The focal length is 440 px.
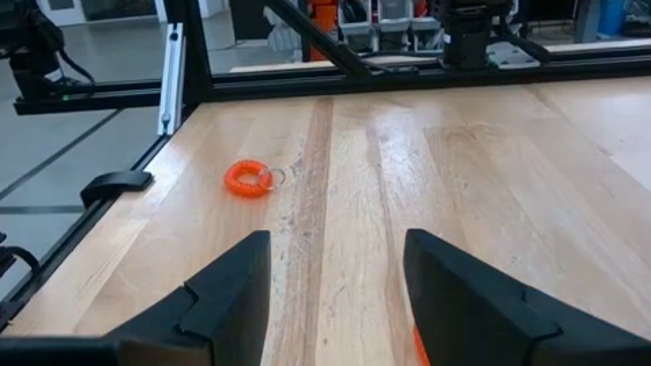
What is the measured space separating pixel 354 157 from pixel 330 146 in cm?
3.6

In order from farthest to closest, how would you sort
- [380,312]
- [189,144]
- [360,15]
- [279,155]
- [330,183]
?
[360,15]
[189,144]
[279,155]
[330,183]
[380,312]

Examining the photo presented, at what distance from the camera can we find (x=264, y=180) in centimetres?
37.2

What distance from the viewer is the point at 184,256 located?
295mm

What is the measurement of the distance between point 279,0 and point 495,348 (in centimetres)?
52.2

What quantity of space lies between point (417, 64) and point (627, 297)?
42.2 cm

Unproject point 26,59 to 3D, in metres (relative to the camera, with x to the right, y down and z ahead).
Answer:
(-0.400, -0.166, 0.555)

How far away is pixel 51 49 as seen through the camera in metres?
0.563

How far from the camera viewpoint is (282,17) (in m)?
0.533

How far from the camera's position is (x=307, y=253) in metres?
0.291

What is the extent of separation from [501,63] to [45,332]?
56.0 cm

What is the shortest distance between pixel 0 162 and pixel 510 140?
106.12 inches

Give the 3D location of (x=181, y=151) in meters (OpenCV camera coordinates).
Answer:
(-0.150, -0.033, 0.450)

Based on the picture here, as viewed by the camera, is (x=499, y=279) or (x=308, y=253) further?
(x=308, y=253)

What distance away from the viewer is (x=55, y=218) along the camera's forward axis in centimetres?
175.1

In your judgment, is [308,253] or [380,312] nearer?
[380,312]

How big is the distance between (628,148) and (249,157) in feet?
1.093

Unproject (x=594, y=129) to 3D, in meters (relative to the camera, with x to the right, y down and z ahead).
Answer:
(0.253, -0.051, 0.434)

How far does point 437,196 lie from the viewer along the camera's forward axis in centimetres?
34.4

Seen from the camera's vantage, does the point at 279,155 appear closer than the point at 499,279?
No

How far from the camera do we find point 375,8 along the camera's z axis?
2026mm

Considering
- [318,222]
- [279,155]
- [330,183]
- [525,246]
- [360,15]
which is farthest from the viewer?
[360,15]

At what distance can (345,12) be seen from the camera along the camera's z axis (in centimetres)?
208.8
